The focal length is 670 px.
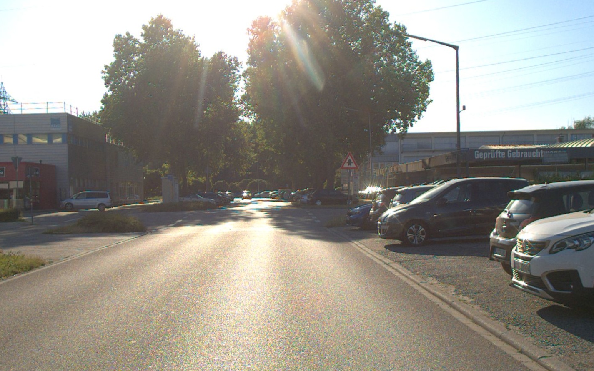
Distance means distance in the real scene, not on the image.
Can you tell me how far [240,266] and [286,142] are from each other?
5846 cm

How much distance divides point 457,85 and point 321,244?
18.1m

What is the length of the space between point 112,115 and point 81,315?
194 ft

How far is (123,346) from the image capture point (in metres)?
6.91

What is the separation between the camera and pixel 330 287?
1098 cm

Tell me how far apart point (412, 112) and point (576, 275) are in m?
57.8

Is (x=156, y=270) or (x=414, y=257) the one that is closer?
(x=156, y=270)

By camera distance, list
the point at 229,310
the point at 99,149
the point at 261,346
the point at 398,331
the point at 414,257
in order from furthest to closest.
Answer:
the point at 99,149 > the point at 414,257 > the point at 229,310 > the point at 398,331 > the point at 261,346

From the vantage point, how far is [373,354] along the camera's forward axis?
21.8 ft

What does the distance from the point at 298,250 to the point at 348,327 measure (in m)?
9.84

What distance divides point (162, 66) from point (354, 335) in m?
63.7

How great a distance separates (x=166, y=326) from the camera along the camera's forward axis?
7.85 meters

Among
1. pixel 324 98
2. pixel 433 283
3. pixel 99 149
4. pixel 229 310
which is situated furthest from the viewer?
pixel 99 149

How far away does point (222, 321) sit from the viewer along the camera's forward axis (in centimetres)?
820

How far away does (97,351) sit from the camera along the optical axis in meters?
6.62

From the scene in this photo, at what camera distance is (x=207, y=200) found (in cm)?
6775

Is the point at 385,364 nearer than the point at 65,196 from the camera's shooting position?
Yes

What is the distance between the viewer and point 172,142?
71.2 metres

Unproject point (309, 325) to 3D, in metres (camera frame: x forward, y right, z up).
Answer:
(7.91, 0.15, -1.57)

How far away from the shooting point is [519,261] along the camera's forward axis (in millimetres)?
8327

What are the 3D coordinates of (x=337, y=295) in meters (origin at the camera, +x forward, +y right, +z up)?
(10.33, 0.62, -1.61)

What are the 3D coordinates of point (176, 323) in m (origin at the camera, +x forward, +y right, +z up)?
(8.05, -1.45, -1.58)

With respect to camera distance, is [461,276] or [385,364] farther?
[461,276]
